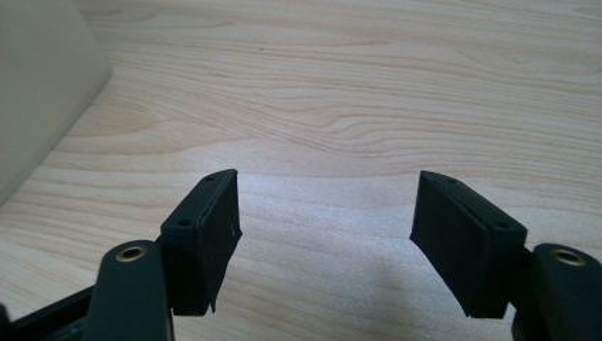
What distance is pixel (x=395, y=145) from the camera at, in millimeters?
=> The camera sees pixel (x=395, y=145) at a depth of 156 mm.
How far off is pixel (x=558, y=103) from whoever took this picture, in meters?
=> The camera sees pixel (x=558, y=103) at a depth of 0.164 m.
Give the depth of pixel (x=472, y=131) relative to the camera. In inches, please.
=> In camera coordinates, pixel (x=472, y=131) has a depth of 6.2 in.
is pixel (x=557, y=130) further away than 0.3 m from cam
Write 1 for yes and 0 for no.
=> 0
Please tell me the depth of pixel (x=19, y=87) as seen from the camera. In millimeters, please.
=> In this image, the depth of pixel (x=19, y=87) is roughly 151 mm.
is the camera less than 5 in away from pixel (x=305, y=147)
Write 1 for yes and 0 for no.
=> 0
